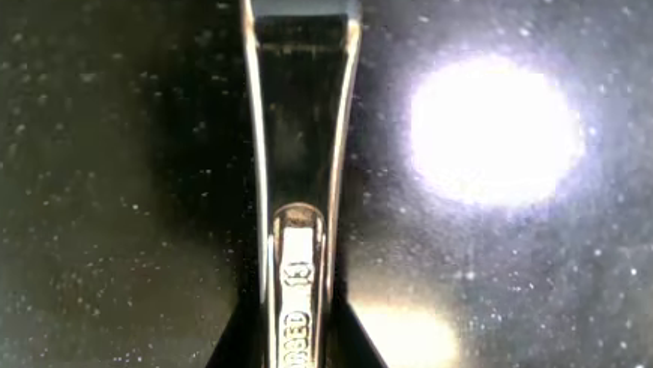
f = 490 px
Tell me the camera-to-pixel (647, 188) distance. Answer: Pixel (647, 188) sits about 0.094 meters away.
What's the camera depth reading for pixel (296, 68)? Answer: Roughly 0.075 meters from the viewpoint.
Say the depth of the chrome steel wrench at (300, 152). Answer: Around 0.082 meters.
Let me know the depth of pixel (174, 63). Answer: I'd estimate 0.073 meters.
